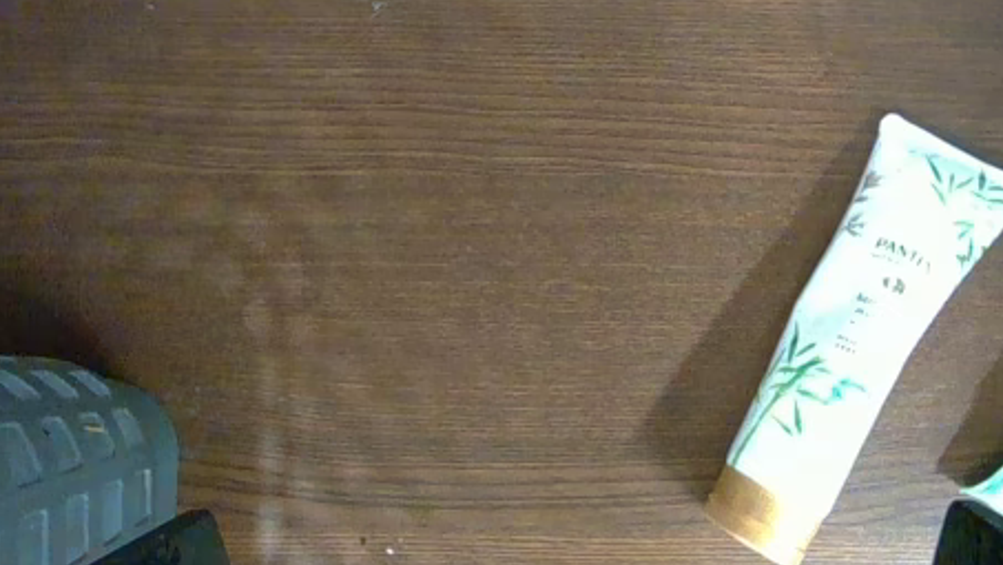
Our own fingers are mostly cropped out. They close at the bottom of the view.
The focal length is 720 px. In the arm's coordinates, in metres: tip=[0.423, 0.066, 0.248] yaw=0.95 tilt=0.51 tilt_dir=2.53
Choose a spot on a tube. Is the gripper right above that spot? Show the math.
Tube: pixel (935, 202)
Going straight down, the gripper lands at: (587, 389)
Error right in the image ~ 0.161 m
Error up in the image ~ 0.089 m
Image right, in the arm's axes = (cos(yaw), sin(yaw)) = (cos(0.95), sin(0.95)) = (0.582, 0.813)
Image up, in the arm's axes = (-sin(yaw), cos(yaw)) = (-0.813, 0.582)
Move = error right * image right + error up * image up = 0.161 * (0.582, 0.813) + 0.089 * (-0.813, 0.582) = (0.021, 0.183) m
Target = tip + move = (0.423, 0.066) + (0.021, 0.183) = (0.444, 0.249) m
Distance to move = sqrt(0.021**2 + 0.183**2) = 0.184 m
Lined up (within 0.02 m)? 0.184 >= 0.02, so no
